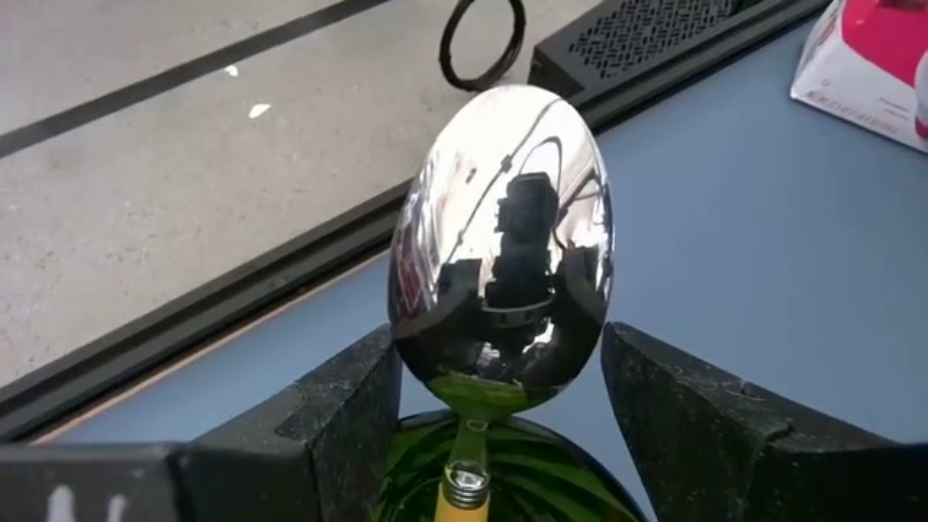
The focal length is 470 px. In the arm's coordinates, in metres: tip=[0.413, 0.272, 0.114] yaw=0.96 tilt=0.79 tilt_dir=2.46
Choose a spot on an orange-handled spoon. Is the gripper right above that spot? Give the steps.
Orange-handled spoon: at (499, 261)
Going straight down, the gripper lands at: (511, 347)
Error right in the picture ≈ -0.005 m
Error up in the picture ≈ 0.011 m
Picture right, in the arm's axes = (cos(yaw), sin(yaw)) = (cos(0.96), sin(0.96)) = (0.574, 0.819)
Picture up, in the arm's axes = (-sin(yaw), cos(yaw)) = (-0.819, 0.574)
Move = error right · picture right + error up · picture up = -0.005 · (0.574, 0.819) + 0.011 · (-0.819, 0.574) = (-0.012, 0.002) m
Target = tip + move = (0.413, 0.272) + (-0.012, 0.002) = (0.401, 0.274) m
Length of the move = √((-0.012)² + 0.002²) = 0.012 m
Lined up (within 0.02 m)? 0.012 < 0.02, so yes
